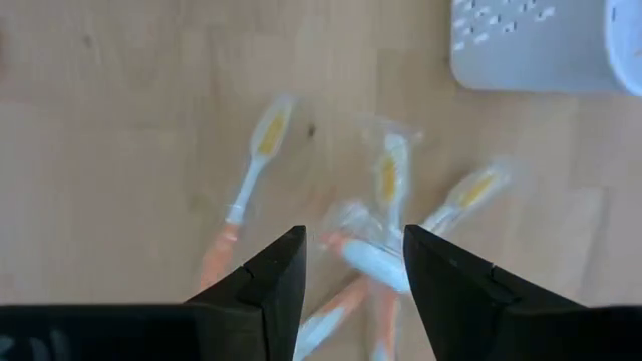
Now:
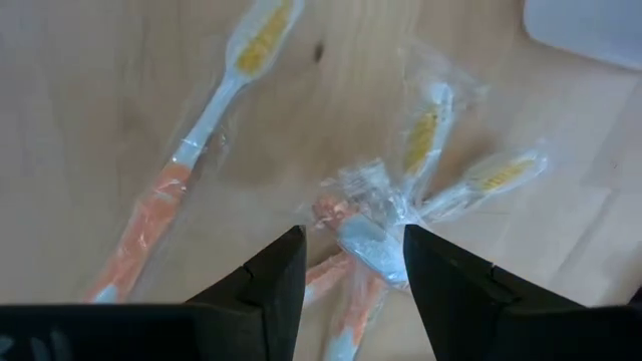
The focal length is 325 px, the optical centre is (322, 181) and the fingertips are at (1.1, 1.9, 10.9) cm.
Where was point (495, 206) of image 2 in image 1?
[481, 215]
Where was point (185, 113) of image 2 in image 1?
[230, 188]
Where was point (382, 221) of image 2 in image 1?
[377, 242]
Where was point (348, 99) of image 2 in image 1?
[338, 159]
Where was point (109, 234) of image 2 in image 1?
[189, 280]
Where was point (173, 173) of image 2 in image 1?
[226, 229]
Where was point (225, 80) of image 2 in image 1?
[253, 162]
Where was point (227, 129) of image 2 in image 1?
[258, 194]
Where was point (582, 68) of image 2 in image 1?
[520, 102]
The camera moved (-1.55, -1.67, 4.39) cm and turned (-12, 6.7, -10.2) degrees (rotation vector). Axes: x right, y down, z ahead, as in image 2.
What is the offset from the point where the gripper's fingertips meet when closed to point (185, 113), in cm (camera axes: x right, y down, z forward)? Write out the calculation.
In image 1: (230, 188)
Lens distortion: small
Without the rotation = (230, 188) rotated by (12, -6.7, 10.2) degrees = (191, 97)
Disparity in y = 97 - 113 = -16 px
Pixels from centre = 97 - 181 = -84 px
Depth = (focal length * move down - pixels from centre * move ahead) / disparity = (325 * (-1.67) - (-84) * 4.39) / (-16) = (-542.75 - (-368.76)) / (-16) = -173.99 / (-16) = 10.9 cm
Right of the camera = (x - centre x) * depth / focal length = (185 - 322) * 10.9 / 325 = -4.6 cm
Down from the camera = (y - centre y) * depth / focal length = (113 - 181) * 10.9 / 325 = -2.3 cm
Offset = (right, down, depth) - fingertips = (-4.6, -2.3, 10.9) - (1.1, 1.9, 10.9) = (-5.7, -4.2, 0.0) cm
Between the fingers? no
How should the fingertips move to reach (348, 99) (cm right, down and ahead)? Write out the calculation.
In image 1: (338, 159)
Lens distortion: small
Without the rotation = (338, 159) rotated by (12, -6.7, 10.2) degrees = (310, 89)
Disparity in x = 310 - 348 = -38 px
Pixels from centre = 310 - 322 = -12 px
Depth = (focal length * move right - pixels from centre * move ahead) / disparity = (325 * (-1.55) - (-12) * 4.39) / (-38) = (-503.75 - (-52.68)) / (-38) = -451.07 / (-38) = 11.9 cm
Right of the camera = (x - centre x) * depth / focal length = (348 - 322) * 11.9 / 325 = 1.0 cm
Down from the camera = (y - centre y) * depth / focal length = (99 - 181) * 11.9 / 325 = -3.0 cm
Offset = (right, down, depth) - fingertips = (1.0, -3.0, 11.9) - (1.1, 1.9, 10.9) = (-0.1, -4.9, 1.0) cm
Between the fingers? no
